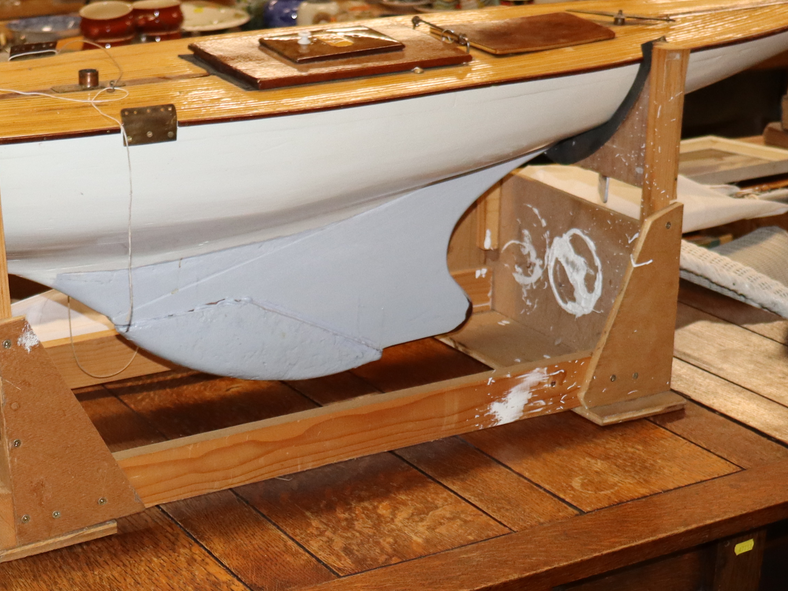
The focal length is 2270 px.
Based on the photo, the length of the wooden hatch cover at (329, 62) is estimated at 0.26 meters.
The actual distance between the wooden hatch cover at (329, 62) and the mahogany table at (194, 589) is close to 0.55 meters.
